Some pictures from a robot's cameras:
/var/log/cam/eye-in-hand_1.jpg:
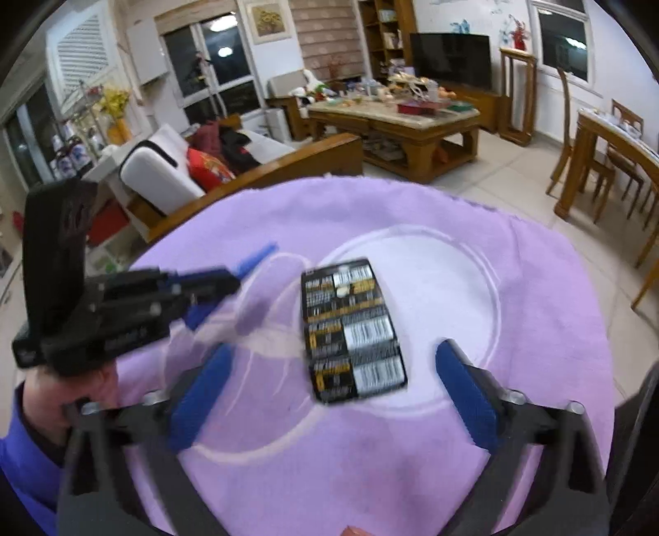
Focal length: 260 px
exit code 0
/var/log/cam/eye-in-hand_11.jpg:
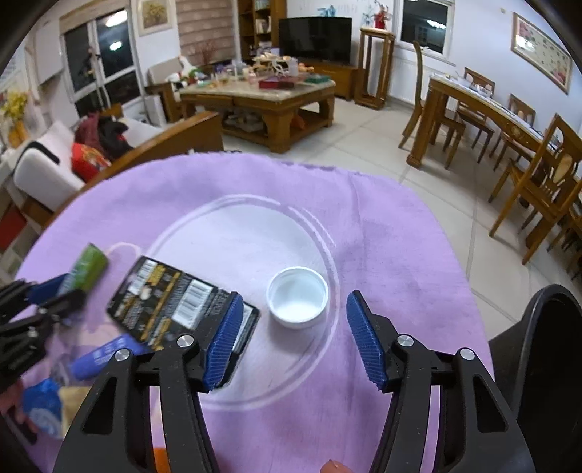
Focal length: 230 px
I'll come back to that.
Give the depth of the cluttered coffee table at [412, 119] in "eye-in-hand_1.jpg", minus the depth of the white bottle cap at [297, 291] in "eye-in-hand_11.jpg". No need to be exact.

1155 mm

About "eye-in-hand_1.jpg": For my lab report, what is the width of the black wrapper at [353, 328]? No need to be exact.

roughly 63 mm

